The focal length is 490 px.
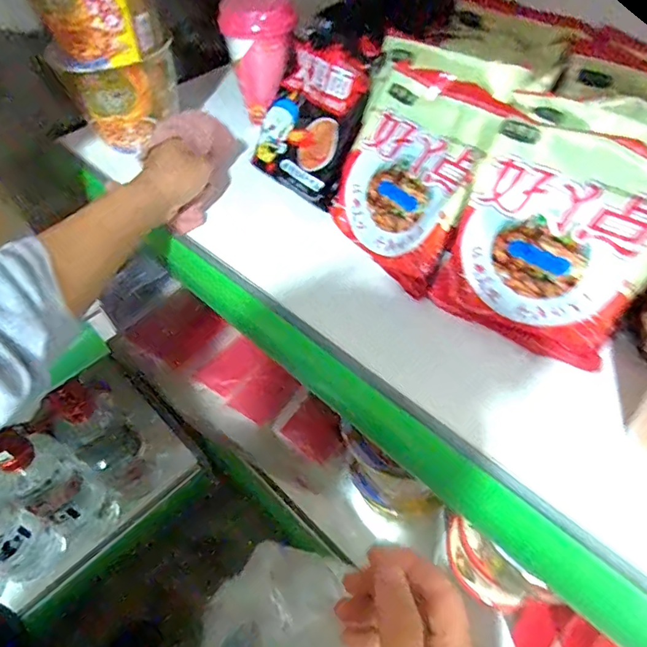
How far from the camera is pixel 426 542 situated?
2.077ft

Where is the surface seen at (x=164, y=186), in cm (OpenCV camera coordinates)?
(-14.5, -12.4, 44.5)

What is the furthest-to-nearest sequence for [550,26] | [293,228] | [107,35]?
[293,228], [107,35], [550,26]

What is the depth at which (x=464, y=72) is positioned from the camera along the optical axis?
1.266 ft

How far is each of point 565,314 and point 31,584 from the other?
68.7 centimetres

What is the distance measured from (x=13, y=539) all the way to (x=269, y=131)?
1.763 ft

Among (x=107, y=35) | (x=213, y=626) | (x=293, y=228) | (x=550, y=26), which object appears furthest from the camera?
(x=293, y=228)

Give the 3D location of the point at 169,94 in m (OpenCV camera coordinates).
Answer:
(-0.180, -0.267, 0.572)

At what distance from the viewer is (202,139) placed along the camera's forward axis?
1.591ft

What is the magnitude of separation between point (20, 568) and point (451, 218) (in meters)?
0.646

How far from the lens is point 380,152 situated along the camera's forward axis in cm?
42.3

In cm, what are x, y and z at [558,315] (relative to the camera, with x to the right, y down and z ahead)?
(16.6, -0.6, 34.6)

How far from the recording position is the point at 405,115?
41.6 cm

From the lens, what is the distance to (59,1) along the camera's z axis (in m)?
0.448

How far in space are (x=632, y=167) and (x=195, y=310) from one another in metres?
0.434

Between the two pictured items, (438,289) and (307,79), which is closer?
(438,289)

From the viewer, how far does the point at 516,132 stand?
0.326 meters

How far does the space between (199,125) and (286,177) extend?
0.098m

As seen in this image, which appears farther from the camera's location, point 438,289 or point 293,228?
point 293,228

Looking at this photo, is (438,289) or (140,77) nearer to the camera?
(438,289)

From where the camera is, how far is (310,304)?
413 millimetres

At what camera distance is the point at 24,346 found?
309 millimetres

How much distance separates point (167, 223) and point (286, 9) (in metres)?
0.248
